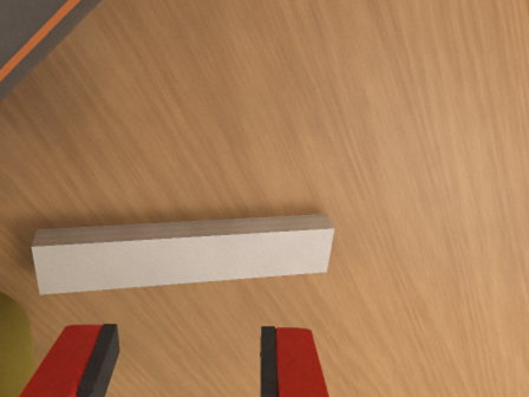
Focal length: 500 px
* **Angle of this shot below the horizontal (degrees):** 54
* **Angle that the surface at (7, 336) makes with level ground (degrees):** 76
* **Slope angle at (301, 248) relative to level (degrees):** 0
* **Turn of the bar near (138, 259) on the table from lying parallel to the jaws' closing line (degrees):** 3
